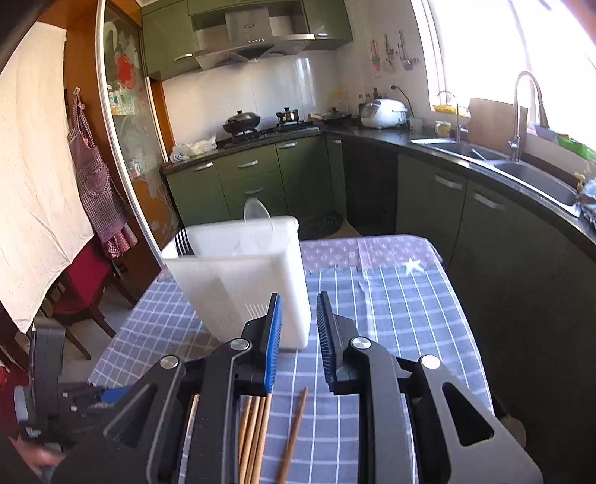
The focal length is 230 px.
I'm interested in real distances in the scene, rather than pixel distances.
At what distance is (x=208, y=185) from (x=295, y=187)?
2.245 ft

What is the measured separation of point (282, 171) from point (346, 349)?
1755 mm

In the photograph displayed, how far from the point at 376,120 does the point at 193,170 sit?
52.90 inches

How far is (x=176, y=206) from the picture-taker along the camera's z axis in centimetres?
162.3

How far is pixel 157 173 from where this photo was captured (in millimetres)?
1379

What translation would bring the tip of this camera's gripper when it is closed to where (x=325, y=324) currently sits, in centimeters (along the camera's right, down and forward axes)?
(1.1, -0.4, -3.9)

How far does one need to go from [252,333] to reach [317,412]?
18.5 cm

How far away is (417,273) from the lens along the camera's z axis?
0.344 m

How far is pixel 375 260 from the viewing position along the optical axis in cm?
39.2

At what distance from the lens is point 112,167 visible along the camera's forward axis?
2.833 feet

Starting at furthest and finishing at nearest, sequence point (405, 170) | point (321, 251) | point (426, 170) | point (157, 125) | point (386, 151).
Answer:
point (157, 125) > point (386, 151) > point (405, 170) > point (426, 170) > point (321, 251)

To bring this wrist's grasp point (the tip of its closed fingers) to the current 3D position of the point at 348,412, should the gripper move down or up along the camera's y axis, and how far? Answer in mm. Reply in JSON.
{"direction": "down", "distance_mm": 140}

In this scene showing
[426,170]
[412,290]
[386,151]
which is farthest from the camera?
[386,151]

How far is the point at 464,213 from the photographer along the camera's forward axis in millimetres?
623

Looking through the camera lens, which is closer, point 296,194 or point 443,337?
point 443,337

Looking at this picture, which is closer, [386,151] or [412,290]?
[412,290]

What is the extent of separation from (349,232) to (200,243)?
64.10 inches

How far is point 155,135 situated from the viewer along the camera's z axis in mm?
1403

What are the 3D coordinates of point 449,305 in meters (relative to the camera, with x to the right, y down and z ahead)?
(0.226, 0.087, 0.275)

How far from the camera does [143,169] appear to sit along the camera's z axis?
1173 mm

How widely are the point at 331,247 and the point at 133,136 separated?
55.65 inches

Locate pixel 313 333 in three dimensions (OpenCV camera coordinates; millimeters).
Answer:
(23, 117, 291)

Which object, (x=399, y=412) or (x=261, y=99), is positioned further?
(x=261, y=99)

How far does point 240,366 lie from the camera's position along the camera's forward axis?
2.79 inches

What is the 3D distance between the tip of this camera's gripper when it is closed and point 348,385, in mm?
68

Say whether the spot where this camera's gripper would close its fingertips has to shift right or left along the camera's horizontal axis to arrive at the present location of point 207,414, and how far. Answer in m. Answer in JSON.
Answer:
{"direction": "left", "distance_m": 0.025}

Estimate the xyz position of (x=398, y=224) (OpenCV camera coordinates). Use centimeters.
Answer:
(52.0, -10.7, 108.0)
